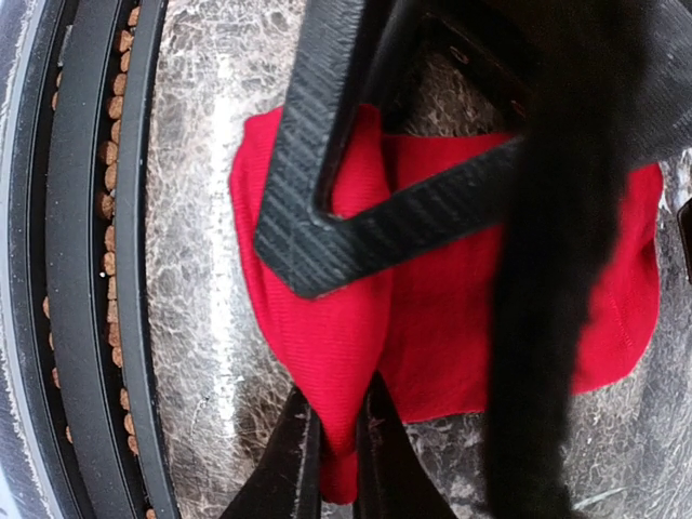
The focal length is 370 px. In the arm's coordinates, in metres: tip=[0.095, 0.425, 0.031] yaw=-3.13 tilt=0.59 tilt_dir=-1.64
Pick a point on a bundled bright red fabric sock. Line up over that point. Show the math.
Bundled bright red fabric sock: at (412, 321)
Spot straight below the gripper: (340, 392)
Error right in the image ≈ 0.020 m
Error up in the image ≈ 0.014 m
Image right, in the arm's axes = (cos(yaw), sin(yaw)) = (cos(-3.13), sin(-3.13)) = (-1.000, -0.012)
Image up, in the arm's axes = (-sin(yaw), cos(yaw)) = (0.012, -1.000)
Move = error right * image right + error up * image up = 0.020 * (-1.000, -0.012) + 0.014 * (0.012, -1.000) = (-0.020, -0.014) m
New position = tip + move = (0.095, 0.425) + (-0.020, -0.014) = (0.075, 0.411) m
Length of the move = sqrt((-0.020)^2 + (-0.014)^2) = 0.024 m
Lined up already (within 0.02 m)? 0.024 >= 0.02, so no
